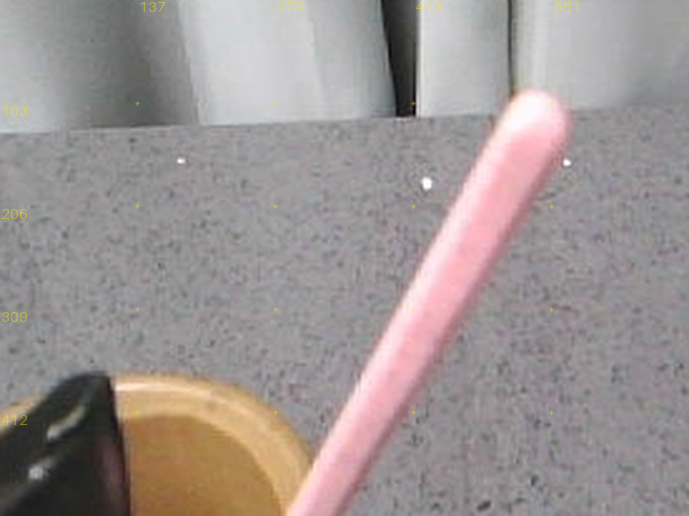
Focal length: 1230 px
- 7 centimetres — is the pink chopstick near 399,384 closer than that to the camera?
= no
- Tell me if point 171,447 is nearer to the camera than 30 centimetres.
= yes
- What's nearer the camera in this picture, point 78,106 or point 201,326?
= point 201,326
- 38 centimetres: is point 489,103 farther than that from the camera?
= yes
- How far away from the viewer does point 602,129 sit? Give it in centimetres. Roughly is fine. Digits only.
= 51
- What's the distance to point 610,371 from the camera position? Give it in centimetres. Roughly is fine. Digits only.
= 40
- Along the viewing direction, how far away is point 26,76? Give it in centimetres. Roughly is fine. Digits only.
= 56
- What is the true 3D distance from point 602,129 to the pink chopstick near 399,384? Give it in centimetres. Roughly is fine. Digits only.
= 37
